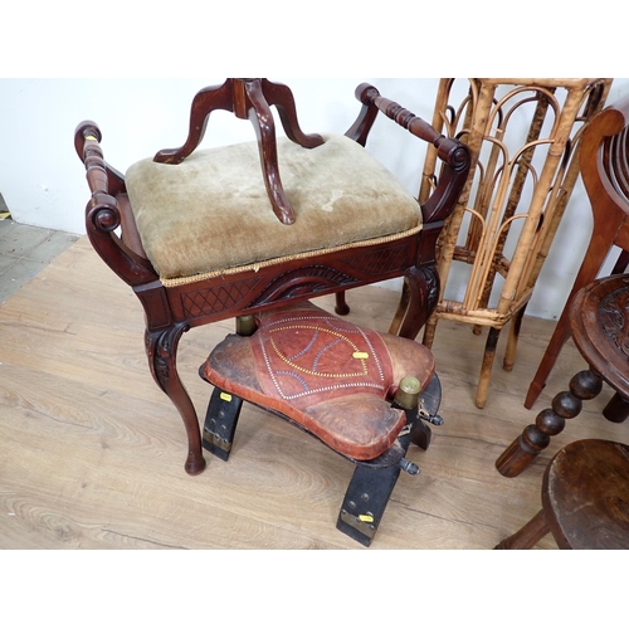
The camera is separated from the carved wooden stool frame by 3.9 feet.
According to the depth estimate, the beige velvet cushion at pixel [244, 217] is 3.8 feet from the camera.
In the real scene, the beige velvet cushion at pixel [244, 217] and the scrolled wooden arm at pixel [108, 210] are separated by 0.7 feet, point to point.
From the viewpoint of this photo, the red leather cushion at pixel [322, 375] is 4.0 feet away.
